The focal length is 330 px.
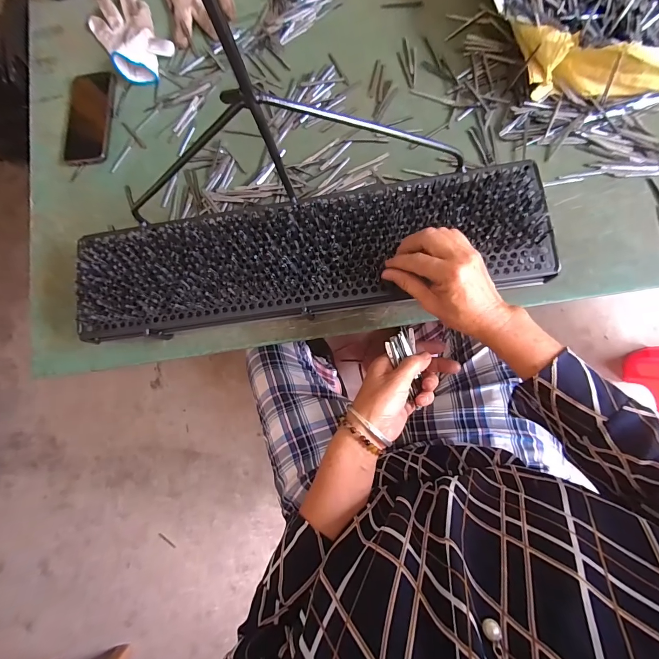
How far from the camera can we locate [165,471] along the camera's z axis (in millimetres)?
1121

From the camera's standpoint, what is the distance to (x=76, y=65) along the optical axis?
0.586 meters

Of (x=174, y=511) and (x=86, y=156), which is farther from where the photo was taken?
(x=174, y=511)

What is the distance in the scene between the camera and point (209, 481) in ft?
3.452

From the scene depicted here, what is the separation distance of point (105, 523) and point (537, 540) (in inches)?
53.82

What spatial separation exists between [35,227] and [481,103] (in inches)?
28.80

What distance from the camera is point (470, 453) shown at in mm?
407

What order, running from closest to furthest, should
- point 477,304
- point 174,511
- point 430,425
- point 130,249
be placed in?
point 477,304 < point 130,249 < point 430,425 < point 174,511

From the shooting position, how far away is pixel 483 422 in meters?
0.458

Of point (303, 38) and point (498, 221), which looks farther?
point (303, 38)

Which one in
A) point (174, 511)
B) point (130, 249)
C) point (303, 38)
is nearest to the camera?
point (130, 249)

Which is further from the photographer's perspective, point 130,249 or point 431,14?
point 431,14

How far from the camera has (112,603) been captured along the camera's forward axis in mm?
1102

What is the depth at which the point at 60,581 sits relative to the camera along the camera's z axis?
110.5 cm

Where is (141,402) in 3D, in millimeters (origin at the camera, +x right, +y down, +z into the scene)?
(-657, 256, 1154)

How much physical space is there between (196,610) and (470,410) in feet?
3.878

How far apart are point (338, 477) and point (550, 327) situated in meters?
0.994

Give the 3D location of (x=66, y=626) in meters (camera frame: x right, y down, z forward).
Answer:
(-0.869, 0.981, 1.090)

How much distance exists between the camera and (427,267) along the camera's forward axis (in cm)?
32.1

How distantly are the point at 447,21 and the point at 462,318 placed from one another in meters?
0.499

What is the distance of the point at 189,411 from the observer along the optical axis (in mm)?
1098

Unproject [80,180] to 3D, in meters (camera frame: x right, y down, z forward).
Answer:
(-0.415, -0.249, 0.552)

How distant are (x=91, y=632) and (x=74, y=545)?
0.904ft
